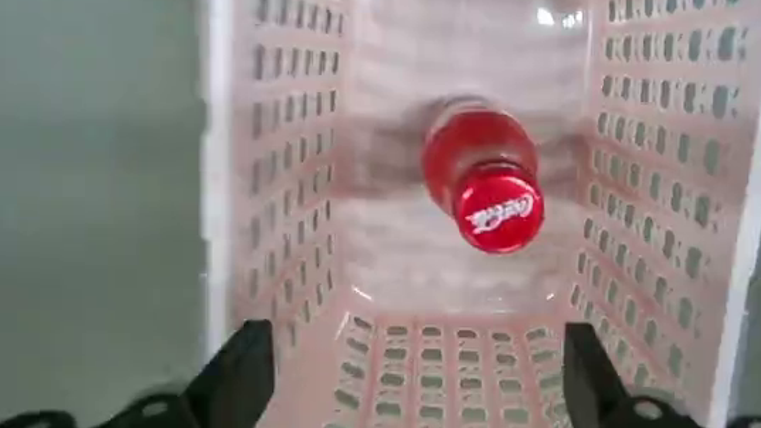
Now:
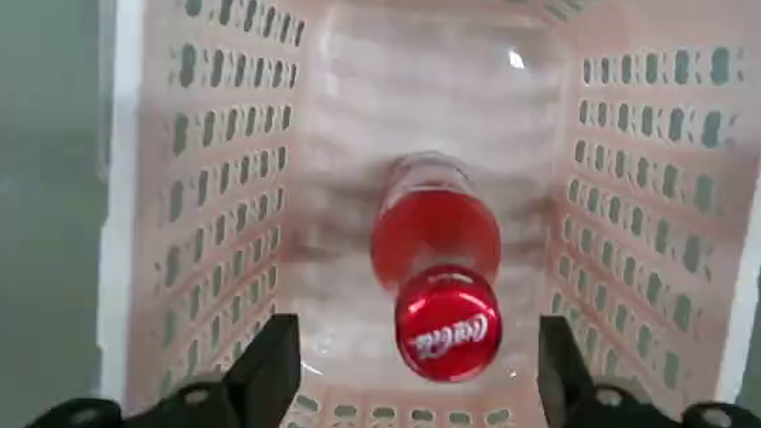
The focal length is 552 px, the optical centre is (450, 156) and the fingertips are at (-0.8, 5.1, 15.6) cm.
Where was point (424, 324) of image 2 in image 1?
[478, 203]
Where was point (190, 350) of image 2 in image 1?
[270, 258]
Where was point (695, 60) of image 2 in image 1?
out of view
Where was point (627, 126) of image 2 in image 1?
[650, 55]
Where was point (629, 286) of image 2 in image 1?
[654, 200]
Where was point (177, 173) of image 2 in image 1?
[258, 96]
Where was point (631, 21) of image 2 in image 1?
out of view
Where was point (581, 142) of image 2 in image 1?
[608, 77]
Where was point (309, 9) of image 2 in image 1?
out of view
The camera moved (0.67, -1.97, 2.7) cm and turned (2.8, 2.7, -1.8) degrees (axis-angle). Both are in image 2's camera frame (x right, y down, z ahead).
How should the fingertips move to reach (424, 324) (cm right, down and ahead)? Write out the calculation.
Match in image 1: (478, 203)
Lens distortion: small
Corrected for the turn = (478, 203) rotated by (-2.8, -2.7, 1.8) degrees = (450, 231)
Shift in y = 231 − 324 = -93 px
Pixels from centre = 231 − 156 = 75 px
Depth = (focal length × move down − pixels from centre × move ahead) / shift = (552 × (-1.97) − 75 × 2.7) / (-93) = (-1087.44 − 202.5) / (-93) = -1289.94 / (-93) = 13.9 cm
Right of the camera = (x − centre x) × depth / focal length = (424 − 450) × 13.9 / 552 = -0.7 cm
Down from the camera = (y − centre y) × depth / focal length = (324 − 156) × 13.9 / 552 = 4.2 cm
From the fingertips = (right, down, depth) − fingertips = (-0.7, 4.2, 13.9) − (-0.8, 5.1, 15.6) = (0.1, -0.9, -1.7) cm
Between the fingers? maybe
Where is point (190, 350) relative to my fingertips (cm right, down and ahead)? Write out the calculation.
Match in image 1: (270, 258)
Lens distortion: small
Corrected for the turn = (270, 258) rotated by (-2.8, -2.7, 1.8) degrees = (235, 282)
Shift in y = 282 − 350 = -68 px
Pixels from centre = 282 − 156 = 126 px
Depth = (focal length × move down − pixels from centre × move ahead) / shift = (552 × (-1.97) − 126 × 2.7) / (-68) = (-1087.44 − 340.2) / (-68) = -1427.64 / (-68) = 21.0 cm
Right of the camera ≈ -10.0 cm
Down from the camera ≈ 7.5 cm
From the fingertips = (right, down, depth) − fingertips = (-10.0, 7.5, 21.0) − (-0.8, 5.1, 15.6) = (-9.2, 2.4, 5.4) cm
Between the fingers? no
